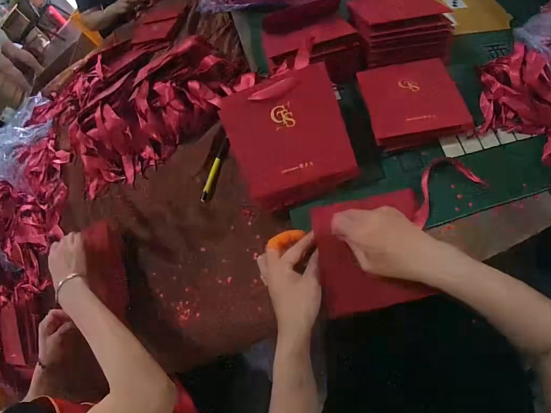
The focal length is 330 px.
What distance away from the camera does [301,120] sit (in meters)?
0.400

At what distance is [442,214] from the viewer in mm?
376

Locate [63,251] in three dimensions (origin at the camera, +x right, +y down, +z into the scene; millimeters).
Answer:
(-334, 62, 427)

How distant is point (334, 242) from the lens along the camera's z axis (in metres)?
0.379

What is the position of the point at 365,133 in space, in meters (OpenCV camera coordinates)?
(0.124, -0.104, 0.440)

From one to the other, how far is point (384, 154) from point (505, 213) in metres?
0.185

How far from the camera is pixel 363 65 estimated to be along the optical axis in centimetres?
47.3

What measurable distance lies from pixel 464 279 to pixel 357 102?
0.963 feet

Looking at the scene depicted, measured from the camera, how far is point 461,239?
0.359 meters

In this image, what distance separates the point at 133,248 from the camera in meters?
0.542

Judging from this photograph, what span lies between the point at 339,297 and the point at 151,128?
0.436 meters

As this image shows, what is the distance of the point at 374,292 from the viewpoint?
355 mm

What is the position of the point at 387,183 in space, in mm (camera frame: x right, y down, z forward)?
(149, -32, 417)

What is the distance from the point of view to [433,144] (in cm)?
41.5

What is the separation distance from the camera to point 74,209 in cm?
64.4
